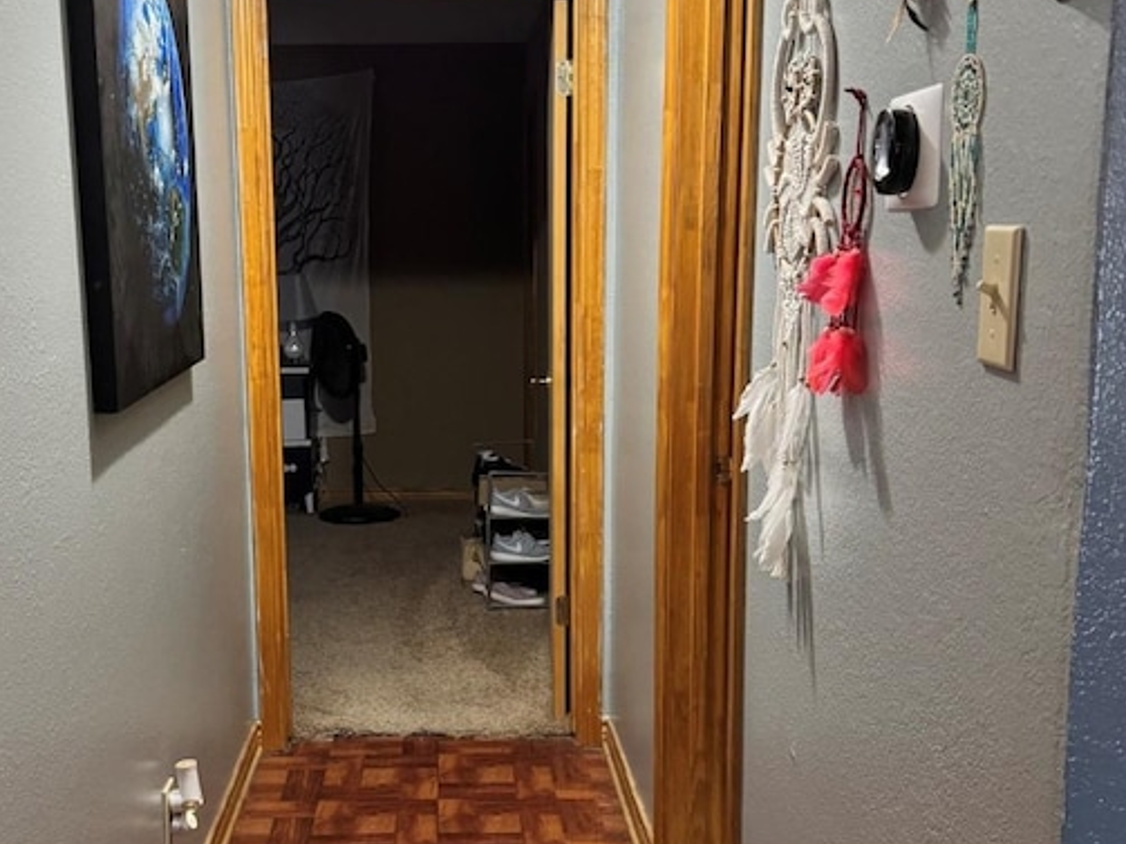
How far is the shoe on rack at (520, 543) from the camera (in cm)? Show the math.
Edge pixels: (490, 544), (549, 546)
True size ≈ 20.7 cm
Size in the image = √((549 - 490)² + (546 - 544)²) = 59 px
Focal length ≈ 1310 px
Depth = focal length · true size / size in the image = 1310 · 20.7 / 59 = 459.6 cm
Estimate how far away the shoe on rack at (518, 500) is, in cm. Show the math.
Edge pixels: (488, 500), (549, 500)
True size ≈ 21.0 cm
Size in the image = 549 - 488 = 61 px
Depth = focal length · true size / size in the image = 1310 · 21.0 / 61 = 451.0 cm
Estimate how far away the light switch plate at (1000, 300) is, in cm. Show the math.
Edge pixels: (1003, 225), (995, 374)
True size ≈ 11.6 cm
Size in the image = √((1003 - 995)² + (374 - 225)²) = 149 px
Depth = focal length · true size / size in the image = 1310 · 11.6 / 149 = 102.0 cm
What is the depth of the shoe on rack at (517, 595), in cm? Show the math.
Edge pixels: (488, 591), (546, 599)
True size ≈ 20.8 cm
Size in the image = √((546 - 488)² + (599 - 591)²) = 59 px
Depth = focal length · true size / size in the image = 1310 · 20.8 / 59 = 461.8 cm
